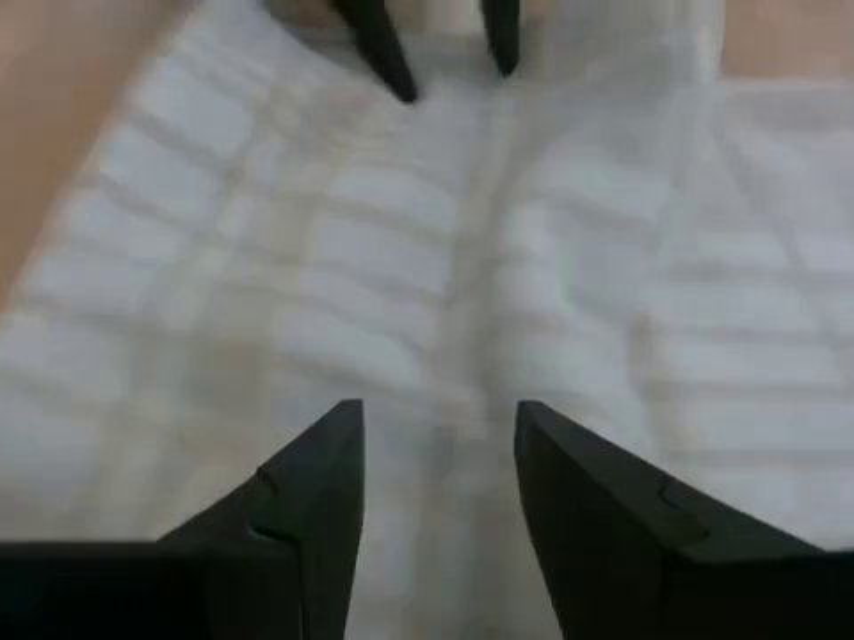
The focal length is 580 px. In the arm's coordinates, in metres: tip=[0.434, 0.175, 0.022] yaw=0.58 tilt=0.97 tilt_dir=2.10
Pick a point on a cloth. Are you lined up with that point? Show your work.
Cloth: at (627, 239)
Going straight down, the gripper lands at: (426, 470)
Offset right in the picture ≈ 0.063 m
Offset up in the picture ≈ 0.072 m
Picture right, in the arm's axes = (cos(yaw), sin(yaw)) = (cos(0.58), sin(0.58)) = (0.836, 0.548)
Picture up, in the arm's axes = (-sin(yaw), cos(yaw)) = (-0.548, 0.836)
Move = offset right × picture right + offset up × picture up = 0.063 × (0.836, 0.548) + 0.072 × (-0.548, 0.836) = (0.013, 0.095) m
Goal = tip + move = (0.434, 0.175) + (0.013, 0.095) = (0.447, 0.270) m
Distance to move = √(0.013² + 0.095²) = 0.096 m
Lined up (within 0.02 m)? 0.096 ≥ 0.02, so no
